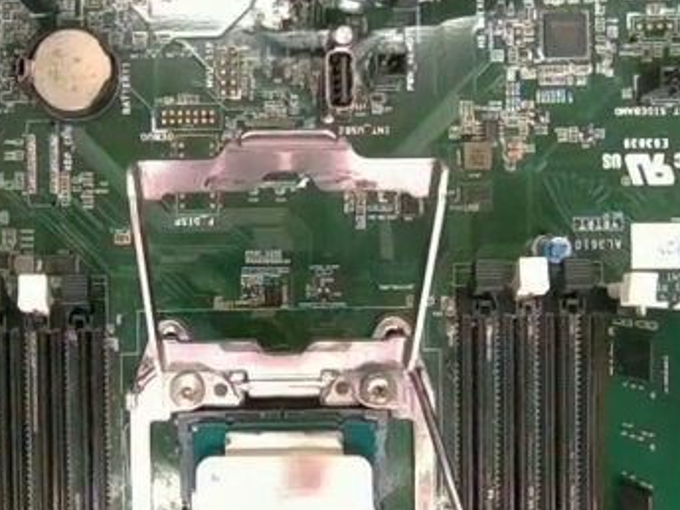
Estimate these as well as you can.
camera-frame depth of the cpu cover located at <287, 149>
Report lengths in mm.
Around 194 mm
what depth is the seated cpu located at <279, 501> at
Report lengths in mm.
Around 185 mm
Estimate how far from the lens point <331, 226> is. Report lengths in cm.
Around 19.7 cm
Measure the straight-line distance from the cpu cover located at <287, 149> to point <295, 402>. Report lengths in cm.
Around 6.2 cm
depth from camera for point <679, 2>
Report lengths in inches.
Around 8.1 in
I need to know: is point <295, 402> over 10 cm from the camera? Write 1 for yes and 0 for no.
1
